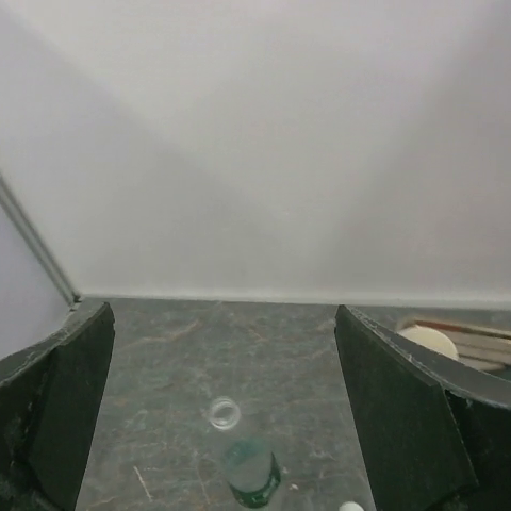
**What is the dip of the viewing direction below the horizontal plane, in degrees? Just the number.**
37

